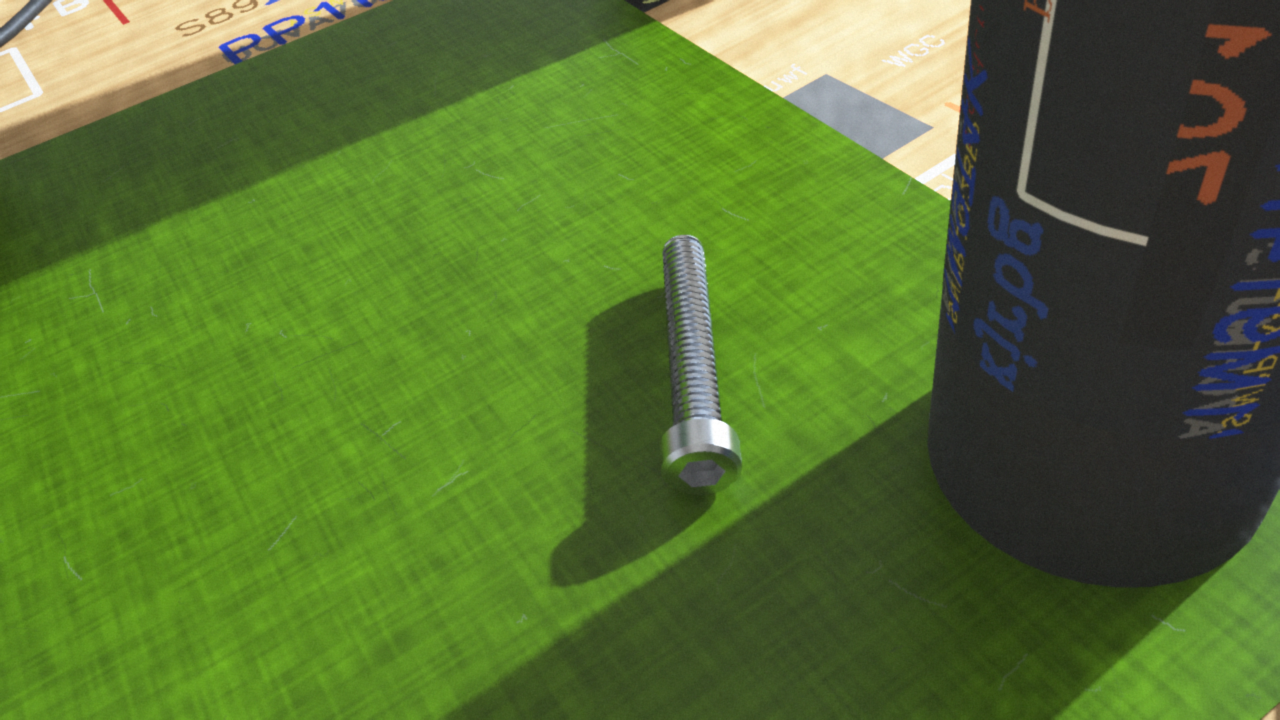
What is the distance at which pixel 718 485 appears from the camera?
0.634 feet

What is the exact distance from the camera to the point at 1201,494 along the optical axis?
0.15 m

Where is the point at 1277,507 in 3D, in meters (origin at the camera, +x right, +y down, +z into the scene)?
(0.113, 0.026, 0.177)

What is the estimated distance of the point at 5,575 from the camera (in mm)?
207

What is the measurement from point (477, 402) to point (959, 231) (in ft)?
0.37

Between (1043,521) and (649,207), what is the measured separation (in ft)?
0.44

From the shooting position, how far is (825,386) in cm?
21.2

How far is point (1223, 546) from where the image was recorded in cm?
16.6

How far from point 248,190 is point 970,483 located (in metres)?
0.22

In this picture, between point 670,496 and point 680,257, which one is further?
point 680,257

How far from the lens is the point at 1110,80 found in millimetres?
111

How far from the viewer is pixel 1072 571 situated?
0.563 ft

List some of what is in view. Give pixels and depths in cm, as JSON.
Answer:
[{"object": "bolt", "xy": [695, 397], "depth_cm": 19.9}]

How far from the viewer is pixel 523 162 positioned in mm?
285

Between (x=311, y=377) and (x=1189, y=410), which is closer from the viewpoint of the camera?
(x=1189, y=410)

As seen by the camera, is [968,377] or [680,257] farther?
[680,257]

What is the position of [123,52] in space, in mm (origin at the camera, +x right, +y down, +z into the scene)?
(-192, -115, 374)
